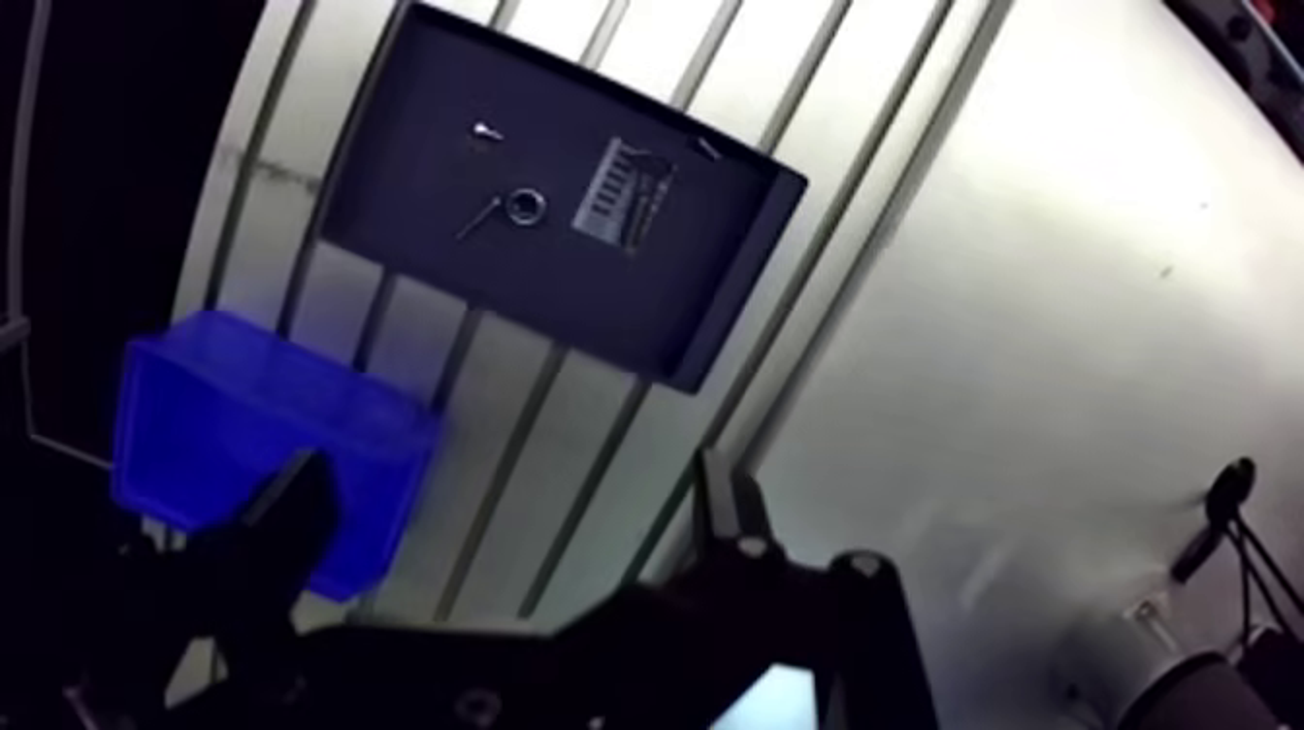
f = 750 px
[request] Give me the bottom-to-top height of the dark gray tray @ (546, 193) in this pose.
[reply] Around 2.1 cm.
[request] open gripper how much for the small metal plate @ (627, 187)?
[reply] Around 3.7 cm.
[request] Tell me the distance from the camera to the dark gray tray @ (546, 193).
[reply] Around 36.1 cm.
